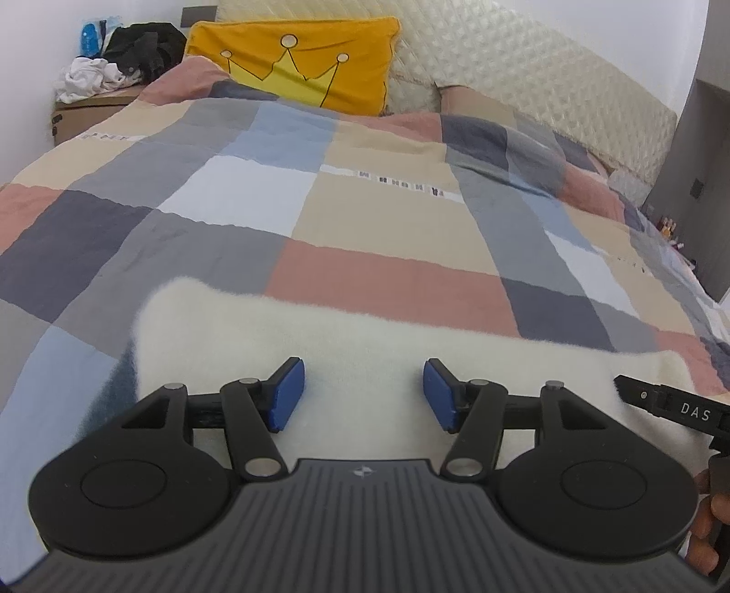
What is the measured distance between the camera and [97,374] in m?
0.177

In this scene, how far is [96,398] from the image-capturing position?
163mm

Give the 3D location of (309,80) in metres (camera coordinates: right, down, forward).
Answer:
(-0.152, -0.540, 0.785)

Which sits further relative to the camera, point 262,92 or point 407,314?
point 262,92

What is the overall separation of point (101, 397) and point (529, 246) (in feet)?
1.801

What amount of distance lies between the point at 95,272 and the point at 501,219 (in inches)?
22.19

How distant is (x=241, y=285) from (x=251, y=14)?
3.406 feet

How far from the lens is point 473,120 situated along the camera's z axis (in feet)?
2.465

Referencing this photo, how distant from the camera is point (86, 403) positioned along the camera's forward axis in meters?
0.157

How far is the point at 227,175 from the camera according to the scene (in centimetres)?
43.5

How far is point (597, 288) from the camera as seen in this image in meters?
0.464

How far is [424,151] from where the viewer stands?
68.2cm

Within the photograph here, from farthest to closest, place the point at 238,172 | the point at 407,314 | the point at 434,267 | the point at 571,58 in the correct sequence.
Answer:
1. the point at 571,58
2. the point at 238,172
3. the point at 434,267
4. the point at 407,314

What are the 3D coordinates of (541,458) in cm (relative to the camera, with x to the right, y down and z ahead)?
(3.7, 3.6, 5.8)

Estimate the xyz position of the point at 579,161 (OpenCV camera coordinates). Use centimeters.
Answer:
(66.9, -38.9, 87.9)

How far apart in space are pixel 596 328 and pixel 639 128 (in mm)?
1133

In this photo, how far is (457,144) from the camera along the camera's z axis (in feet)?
2.392

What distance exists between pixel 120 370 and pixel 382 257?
272mm

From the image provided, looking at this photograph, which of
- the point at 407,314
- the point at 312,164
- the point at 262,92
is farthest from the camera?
the point at 262,92

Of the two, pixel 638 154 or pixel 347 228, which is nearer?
pixel 347 228

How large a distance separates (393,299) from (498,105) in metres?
0.901

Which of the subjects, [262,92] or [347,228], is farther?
[262,92]

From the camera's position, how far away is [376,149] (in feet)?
2.115
